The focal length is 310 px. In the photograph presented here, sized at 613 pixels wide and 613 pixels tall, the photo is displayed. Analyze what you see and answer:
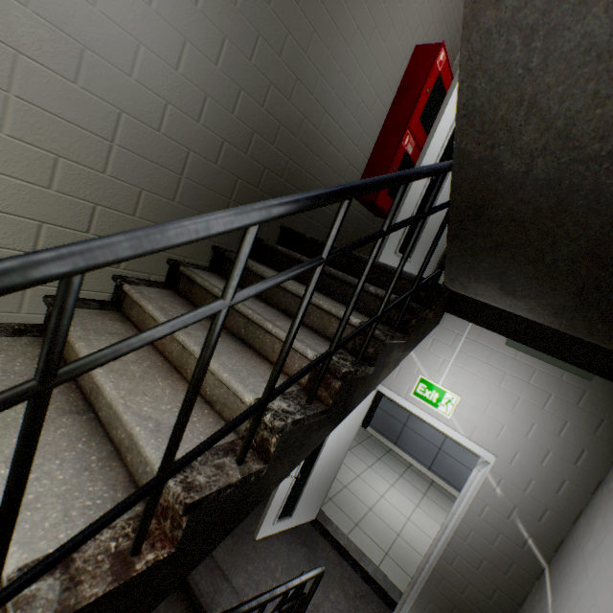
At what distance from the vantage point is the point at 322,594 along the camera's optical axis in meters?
3.37

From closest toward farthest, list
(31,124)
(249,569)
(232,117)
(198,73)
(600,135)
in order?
(600,135) < (31,124) < (198,73) < (232,117) < (249,569)

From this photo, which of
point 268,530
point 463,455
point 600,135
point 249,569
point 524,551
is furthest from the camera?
point 463,455

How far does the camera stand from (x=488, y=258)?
1.47 metres

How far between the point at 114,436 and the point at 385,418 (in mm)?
6869

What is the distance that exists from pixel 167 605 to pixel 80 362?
12.3 feet

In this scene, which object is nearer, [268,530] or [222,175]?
[222,175]

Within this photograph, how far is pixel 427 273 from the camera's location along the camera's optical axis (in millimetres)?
3621

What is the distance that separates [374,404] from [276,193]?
6.07 m

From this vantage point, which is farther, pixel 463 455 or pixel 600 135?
pixel 463 455

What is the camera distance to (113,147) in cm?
162

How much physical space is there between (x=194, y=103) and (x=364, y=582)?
508 centimetres

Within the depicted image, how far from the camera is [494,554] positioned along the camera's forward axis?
312 cm

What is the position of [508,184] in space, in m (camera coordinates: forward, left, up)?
(1.13, -0.75, 0.45)

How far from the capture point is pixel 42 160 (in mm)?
1442

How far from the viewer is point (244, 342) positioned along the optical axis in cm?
164

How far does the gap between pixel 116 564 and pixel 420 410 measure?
343 cm

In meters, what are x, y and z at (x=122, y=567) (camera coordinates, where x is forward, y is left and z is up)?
(0.79, 0.48, -0.67)

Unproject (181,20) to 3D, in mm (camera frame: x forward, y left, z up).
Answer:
(1615, 659, 1507)

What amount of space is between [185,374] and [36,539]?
71 cm

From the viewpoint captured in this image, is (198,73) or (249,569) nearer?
(198,73)

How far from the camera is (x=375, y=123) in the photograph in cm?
314

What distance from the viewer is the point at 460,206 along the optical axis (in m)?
1.34
